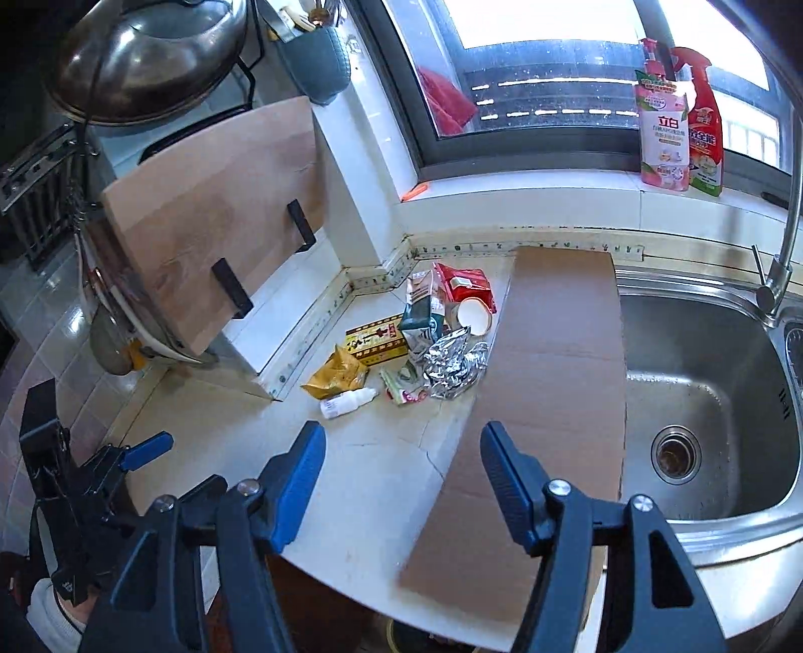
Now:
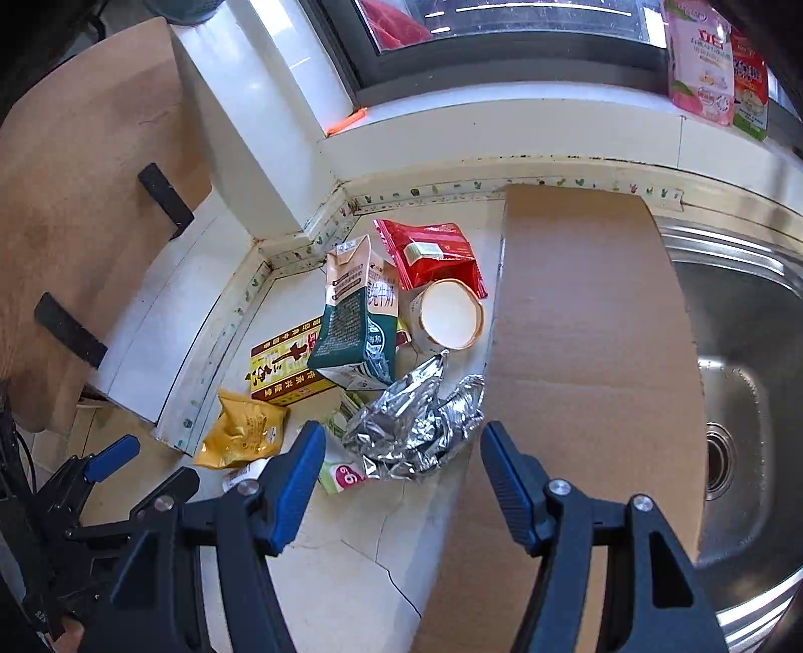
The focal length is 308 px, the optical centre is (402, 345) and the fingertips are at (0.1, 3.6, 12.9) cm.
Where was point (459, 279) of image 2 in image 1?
[480, 298]
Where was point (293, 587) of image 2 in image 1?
[357, 472]
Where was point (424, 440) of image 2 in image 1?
[455, 369]
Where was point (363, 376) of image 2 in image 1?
[424, 341]
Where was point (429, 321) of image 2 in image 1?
[461, 319]
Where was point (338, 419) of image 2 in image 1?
[403, 370]
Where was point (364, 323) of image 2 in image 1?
[429, 312]
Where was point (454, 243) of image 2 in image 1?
[479, 280]
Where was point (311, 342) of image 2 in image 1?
[391, 327]
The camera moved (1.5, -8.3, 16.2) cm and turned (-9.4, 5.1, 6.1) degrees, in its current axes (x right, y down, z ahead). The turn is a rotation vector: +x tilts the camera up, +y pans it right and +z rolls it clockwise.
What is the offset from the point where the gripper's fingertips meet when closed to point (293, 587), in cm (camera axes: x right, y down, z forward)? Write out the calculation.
Same point in image 1: (357, 472)
Lens distortion: too large to triangulate
Estimated depth ≈ 16.0 cm
Right of the camera ≈ -7.9 cm
Down from the camera ≈ 17.6 cm
From the fingertips = (right, down, depth) − fingertips = (-7.9, 17.6, 16.0) − (0.1, 3.6, 12.9) = (-8.0, 14.0, 3.1) cm
Between the fingers? no
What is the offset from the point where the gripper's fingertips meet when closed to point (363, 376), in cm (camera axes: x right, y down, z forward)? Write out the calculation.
Same point in image 1: (424, 341)
Lens distortion: small
Corrected for the turn = (424, 341) rotated by (9.4, -5.1, -6.1) degrees = (393, 289)
Shift in y = 289 − 376 = -87 px
Pixels from centre = 289 − 345 = -56 px
Depth = (focal length × move down − pixels from centre × move ahead) / shift = (308 × (-8.3) − (-56) × 16.2) / (-87) = (-2556.4 − (-907.2)) / (-87) = -1649.2 / (-87) = 19.0 cm
Right of the camera = (x − centre x) × depth / focal length = (363 − 402) × 19.0 / 308 = -2.4 cm
Down from the camera = (y − centre y) × depth / focal length = (376 − 345) × 19.0 / 308 = 1.9 cm
From the fingertips = (right, down, depth) − fingertips = (-2.4, 1.9, 19.0) − (0.1, 3.6, 12.9) = (-2.5, -1.7, 6.1) cm
Between the fingers? no
